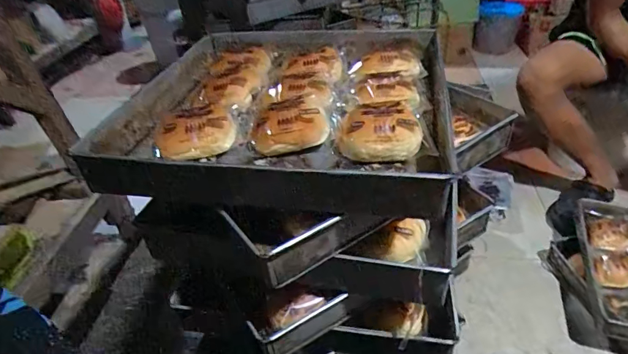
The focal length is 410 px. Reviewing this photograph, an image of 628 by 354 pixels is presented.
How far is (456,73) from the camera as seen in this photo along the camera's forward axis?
2.749 m

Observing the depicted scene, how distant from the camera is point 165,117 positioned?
0.550 metres

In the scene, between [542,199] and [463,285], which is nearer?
[463,285]

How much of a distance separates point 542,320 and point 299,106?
921 millimetres

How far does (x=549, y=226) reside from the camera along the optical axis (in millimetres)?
1280

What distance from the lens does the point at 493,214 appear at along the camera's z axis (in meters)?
1.373

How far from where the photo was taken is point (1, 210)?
3.284 feet

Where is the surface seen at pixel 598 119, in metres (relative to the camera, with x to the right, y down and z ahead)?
(1.043, -0.212, 1.502)

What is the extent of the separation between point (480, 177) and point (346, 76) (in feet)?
3.204

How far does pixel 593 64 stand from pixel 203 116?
1160 mm

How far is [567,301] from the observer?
42.34 inches

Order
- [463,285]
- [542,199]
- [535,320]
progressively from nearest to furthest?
[535,320] < [463,285] < [542,199]

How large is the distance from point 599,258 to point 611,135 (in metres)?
0.649

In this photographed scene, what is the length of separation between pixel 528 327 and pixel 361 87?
0.831m

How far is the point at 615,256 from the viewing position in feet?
3.537

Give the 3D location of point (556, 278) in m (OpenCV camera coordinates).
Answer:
(0.678, 0.283, 1.145)

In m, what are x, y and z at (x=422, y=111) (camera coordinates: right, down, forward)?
(0.145, -0.087, 0.547)

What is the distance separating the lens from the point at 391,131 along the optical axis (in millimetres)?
476

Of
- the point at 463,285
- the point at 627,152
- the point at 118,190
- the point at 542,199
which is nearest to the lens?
the point at 118,190

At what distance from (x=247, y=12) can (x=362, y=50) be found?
849mm

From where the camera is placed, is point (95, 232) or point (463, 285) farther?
point (95, 232)

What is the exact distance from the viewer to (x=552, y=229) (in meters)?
1.266
